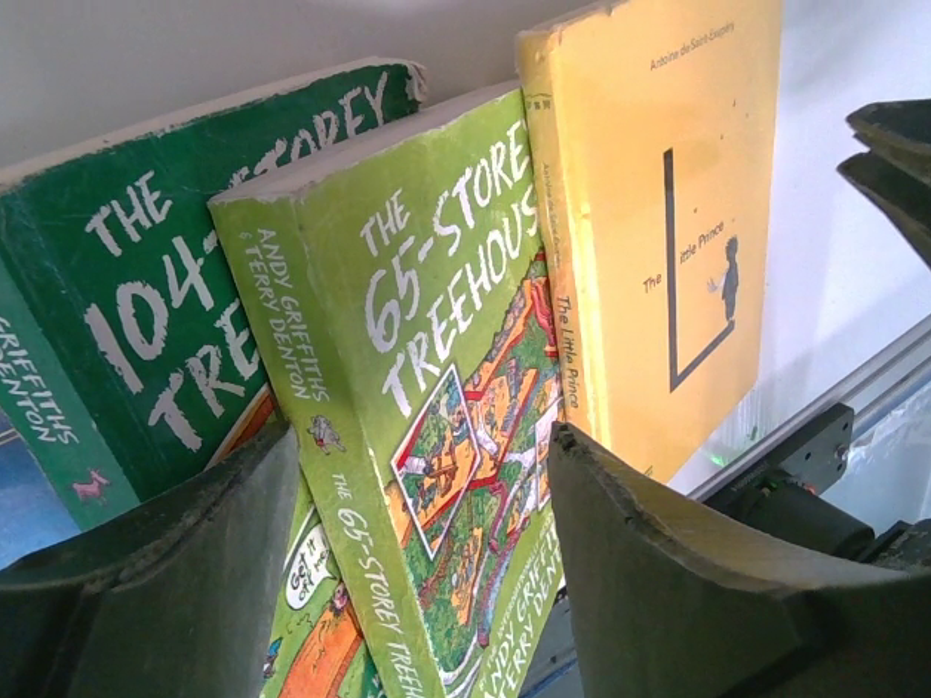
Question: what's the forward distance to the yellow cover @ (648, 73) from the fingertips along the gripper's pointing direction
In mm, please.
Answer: 121

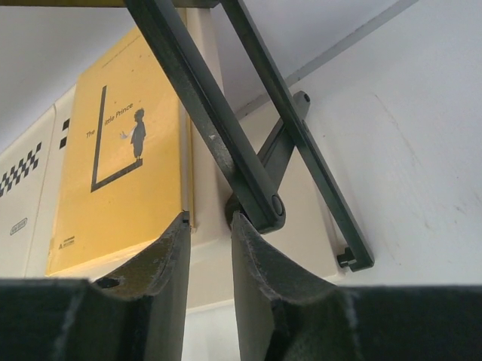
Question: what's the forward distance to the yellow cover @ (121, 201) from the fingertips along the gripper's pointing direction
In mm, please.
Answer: 56

